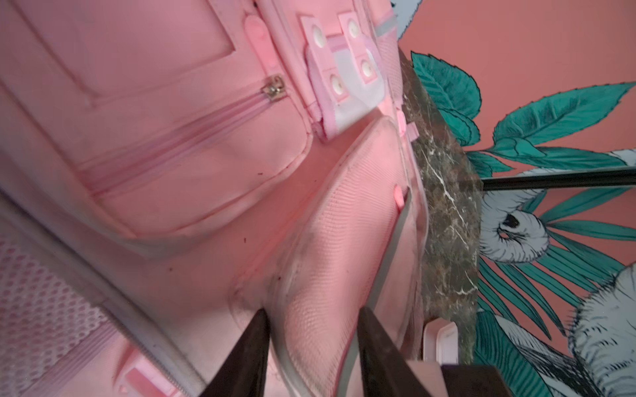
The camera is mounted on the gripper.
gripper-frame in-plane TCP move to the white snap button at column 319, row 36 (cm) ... right: 0.8; up: 10.8
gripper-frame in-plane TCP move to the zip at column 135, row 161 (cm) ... left: 6.7; up: 5.8
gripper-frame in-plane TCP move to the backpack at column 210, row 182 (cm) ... left: 4.6; up: 4.4
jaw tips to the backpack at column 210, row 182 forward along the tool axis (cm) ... 3.5
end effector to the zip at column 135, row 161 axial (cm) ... 2.2
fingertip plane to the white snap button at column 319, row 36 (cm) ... 12.4
